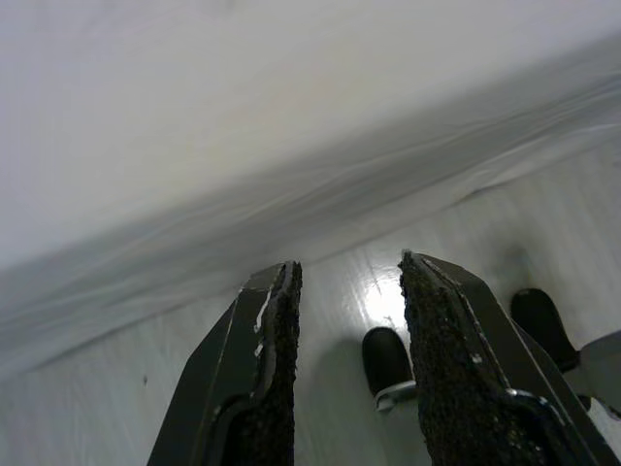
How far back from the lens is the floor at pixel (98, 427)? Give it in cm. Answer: About 65.7cm.
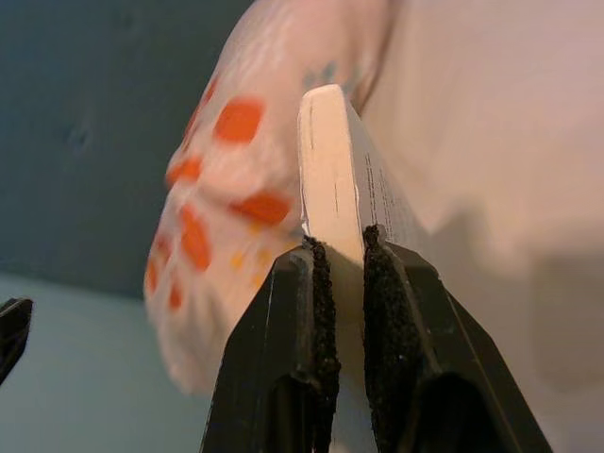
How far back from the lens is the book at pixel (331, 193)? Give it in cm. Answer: About 10.3cm.
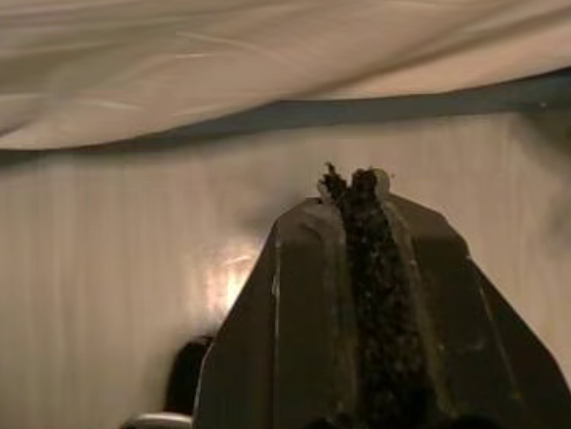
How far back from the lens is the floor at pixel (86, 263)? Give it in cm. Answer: About 64.9cm.
